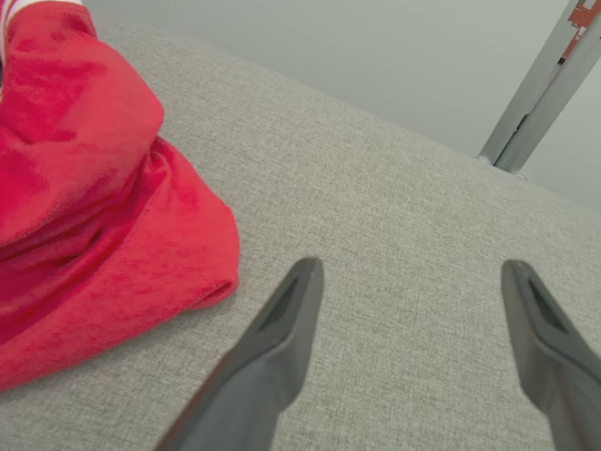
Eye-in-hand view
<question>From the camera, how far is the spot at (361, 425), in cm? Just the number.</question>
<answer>18</answer>
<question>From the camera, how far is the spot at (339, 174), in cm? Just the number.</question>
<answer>31</answer>
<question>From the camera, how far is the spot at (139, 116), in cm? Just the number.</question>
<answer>21</answer>
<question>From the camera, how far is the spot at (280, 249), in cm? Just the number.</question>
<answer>24</answer>
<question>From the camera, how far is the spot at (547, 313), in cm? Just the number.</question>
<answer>8</answer>
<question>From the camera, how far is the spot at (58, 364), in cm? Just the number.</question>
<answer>17</answer>
